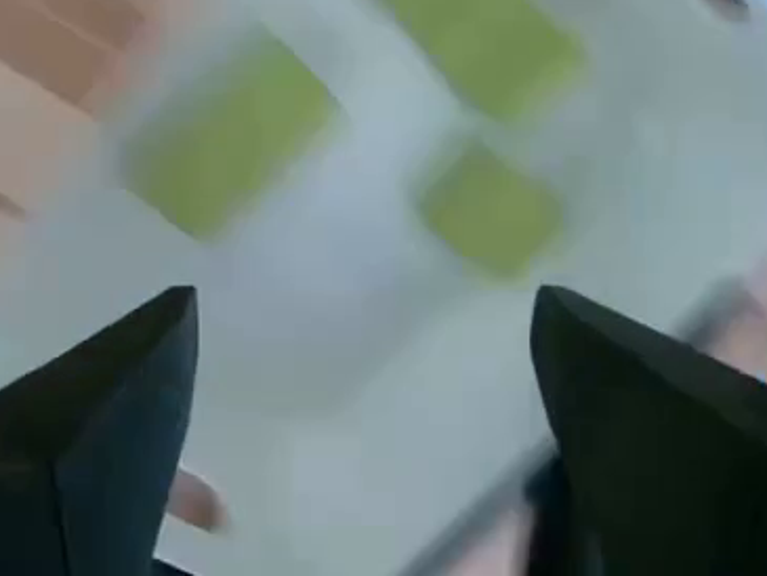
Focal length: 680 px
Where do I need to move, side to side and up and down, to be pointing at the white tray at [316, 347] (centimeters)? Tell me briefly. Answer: Move 0.7 centimetres left and 8.0 centimetres down to align with the white tray at [316, 347].
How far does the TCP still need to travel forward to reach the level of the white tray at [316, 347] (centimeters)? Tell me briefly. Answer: Approximately 11.7 centimetres.
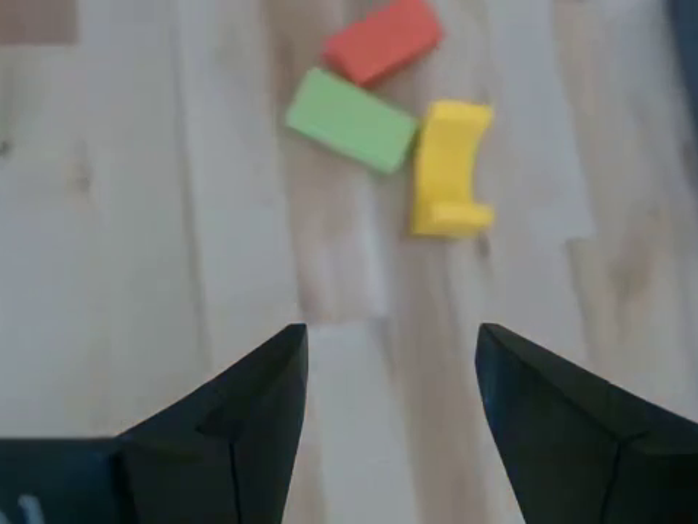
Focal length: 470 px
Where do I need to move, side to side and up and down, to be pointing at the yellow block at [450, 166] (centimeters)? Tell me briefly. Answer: Move 3.9 centimetres right and 1.9 centimetres up to align with the yellow block at [450, 166].
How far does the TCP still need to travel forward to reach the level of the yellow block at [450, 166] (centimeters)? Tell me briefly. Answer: Approximately 14.4 centimetres.
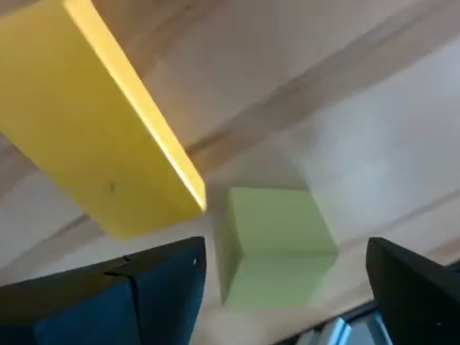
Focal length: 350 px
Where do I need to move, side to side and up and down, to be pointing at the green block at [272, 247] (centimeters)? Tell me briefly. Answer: Move 0.6 centimetres left and 1.0 centimetres up to align with the green block at [272, 247].
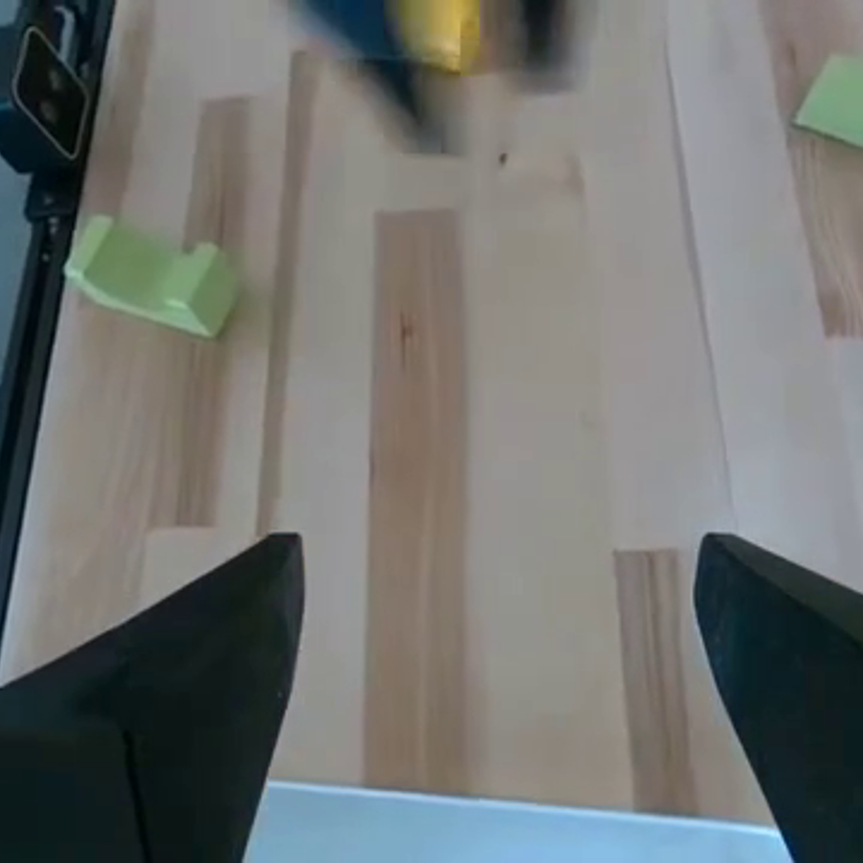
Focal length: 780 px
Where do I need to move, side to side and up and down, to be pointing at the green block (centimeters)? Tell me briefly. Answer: Move 13.0 centimetres left and 0.7 centimetres up to align with the green block.
